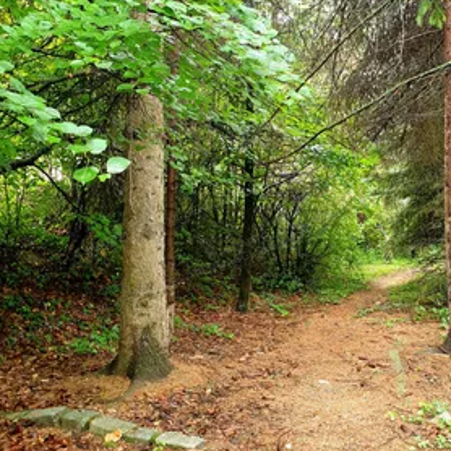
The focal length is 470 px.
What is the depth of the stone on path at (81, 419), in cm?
368.9
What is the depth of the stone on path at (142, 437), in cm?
349.2
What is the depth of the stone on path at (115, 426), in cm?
361.7
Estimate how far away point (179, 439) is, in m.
3.45
